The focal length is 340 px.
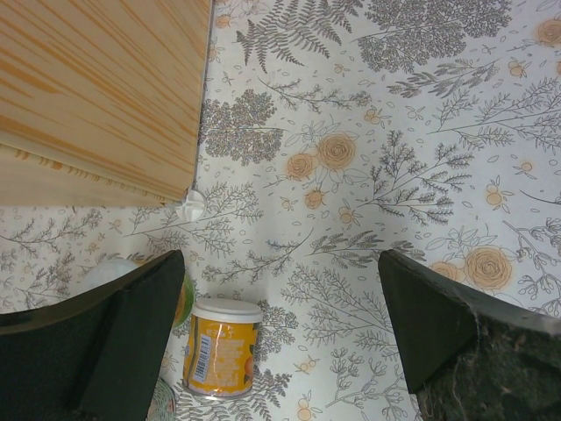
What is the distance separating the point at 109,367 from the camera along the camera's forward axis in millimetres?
89

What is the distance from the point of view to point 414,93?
35.3 centimetres

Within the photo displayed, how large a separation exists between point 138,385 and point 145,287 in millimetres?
30

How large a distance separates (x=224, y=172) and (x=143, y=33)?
0.501 ft

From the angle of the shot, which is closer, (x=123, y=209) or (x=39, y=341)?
(x=39, y=341)

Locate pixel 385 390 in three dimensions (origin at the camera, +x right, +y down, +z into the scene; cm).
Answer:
(9.4, 16.3, 31.4)

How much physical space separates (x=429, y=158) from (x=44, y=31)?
1.058 feet

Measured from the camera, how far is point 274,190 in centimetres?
36.8

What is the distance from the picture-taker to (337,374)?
325 millimetres

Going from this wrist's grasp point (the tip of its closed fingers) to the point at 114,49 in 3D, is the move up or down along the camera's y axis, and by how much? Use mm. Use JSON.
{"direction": "up", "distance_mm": 144}

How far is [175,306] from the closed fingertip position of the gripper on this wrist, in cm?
4.9

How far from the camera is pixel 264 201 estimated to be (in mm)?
369

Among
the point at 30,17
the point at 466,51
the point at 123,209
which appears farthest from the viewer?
the point at 123,209

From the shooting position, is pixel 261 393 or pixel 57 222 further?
pixel 57 222

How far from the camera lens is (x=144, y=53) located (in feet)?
0.956

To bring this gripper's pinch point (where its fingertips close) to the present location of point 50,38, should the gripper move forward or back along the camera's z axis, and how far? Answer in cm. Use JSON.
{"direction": "forward", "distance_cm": 5.6}

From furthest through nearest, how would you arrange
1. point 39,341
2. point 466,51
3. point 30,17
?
1. point 466,51
2. point 30,17
3. point 39,341

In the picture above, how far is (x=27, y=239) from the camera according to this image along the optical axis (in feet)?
1.400

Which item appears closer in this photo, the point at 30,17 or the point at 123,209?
the point at 30,17

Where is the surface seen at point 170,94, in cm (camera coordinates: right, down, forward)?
(-11.0, -11.7, 33.3)

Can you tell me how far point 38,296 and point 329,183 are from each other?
1.221 ft

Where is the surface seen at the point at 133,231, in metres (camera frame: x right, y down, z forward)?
(-0.174, 0.019, 0.397)

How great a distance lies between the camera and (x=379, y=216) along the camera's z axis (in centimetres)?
34.1

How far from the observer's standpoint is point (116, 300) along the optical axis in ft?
0.307

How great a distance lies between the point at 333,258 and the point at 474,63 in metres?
0.244

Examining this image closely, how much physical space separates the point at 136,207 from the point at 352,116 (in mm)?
267

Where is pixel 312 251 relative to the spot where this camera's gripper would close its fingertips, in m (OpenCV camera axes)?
(0.030, 0.019, 0.200)
